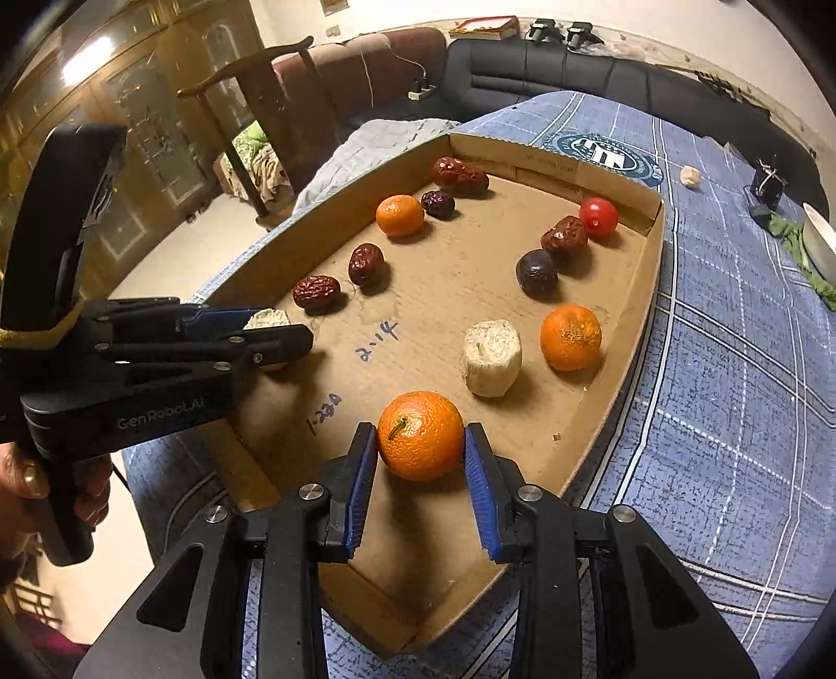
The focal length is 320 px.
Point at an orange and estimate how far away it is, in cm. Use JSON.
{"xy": [419, 428], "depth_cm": 10.8}
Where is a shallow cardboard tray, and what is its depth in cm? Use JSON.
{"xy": [419, 569], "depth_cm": 10.6}
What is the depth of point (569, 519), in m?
0.063
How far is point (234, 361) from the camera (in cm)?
11.2
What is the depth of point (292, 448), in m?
0.142
